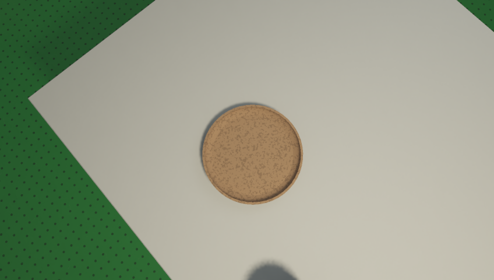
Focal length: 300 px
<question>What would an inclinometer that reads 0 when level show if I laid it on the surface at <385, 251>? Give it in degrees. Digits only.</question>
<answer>0</answer>
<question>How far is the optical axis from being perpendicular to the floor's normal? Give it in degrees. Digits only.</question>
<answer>79</answer>
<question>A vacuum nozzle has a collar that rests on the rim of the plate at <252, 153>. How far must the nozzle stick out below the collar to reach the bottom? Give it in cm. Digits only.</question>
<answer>1.2</answer>
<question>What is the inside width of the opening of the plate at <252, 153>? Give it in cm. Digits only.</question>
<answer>16.0</answer>
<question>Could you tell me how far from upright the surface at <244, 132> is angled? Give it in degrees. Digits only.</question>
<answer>90</answer>
